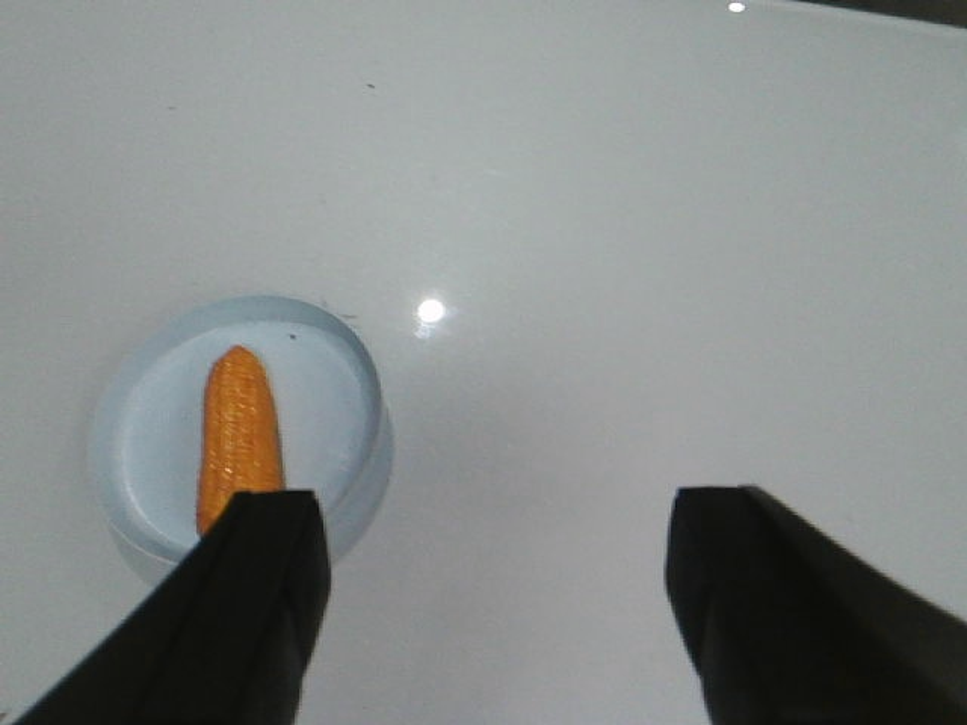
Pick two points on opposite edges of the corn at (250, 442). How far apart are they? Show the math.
Actual size ≈ 4.4 cm
Opposite edges: (203, 440), (280, 444)
Size in pixels = √((280 - 203)² + (444 - 440)²) = 77 px
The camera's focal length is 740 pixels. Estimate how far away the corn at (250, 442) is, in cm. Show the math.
Depth = focal length × actual size / size in pixels = 740 × 4.4 / 77 = 42.3 cm
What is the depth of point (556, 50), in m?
0.629
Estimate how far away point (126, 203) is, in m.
0.570
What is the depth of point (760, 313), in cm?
51.5
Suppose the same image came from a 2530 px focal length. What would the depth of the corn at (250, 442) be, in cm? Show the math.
Depth = focal length × actual size / size in pixels = 2530 × 4.4 / 77 = 144.6 cm
